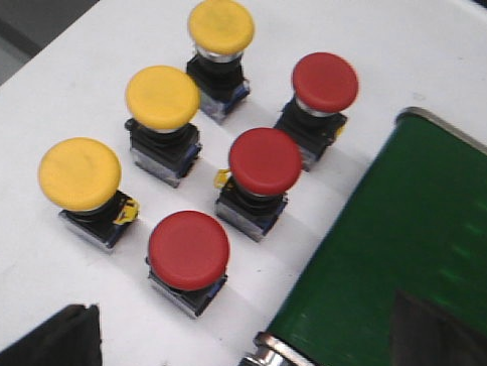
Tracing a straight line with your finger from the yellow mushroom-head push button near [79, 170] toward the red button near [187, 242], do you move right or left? Right.
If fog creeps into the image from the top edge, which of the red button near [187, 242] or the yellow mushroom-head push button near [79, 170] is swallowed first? The yellow mushroom-head push button.
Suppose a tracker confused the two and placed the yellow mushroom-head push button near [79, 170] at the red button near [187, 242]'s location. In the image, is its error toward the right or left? Right.
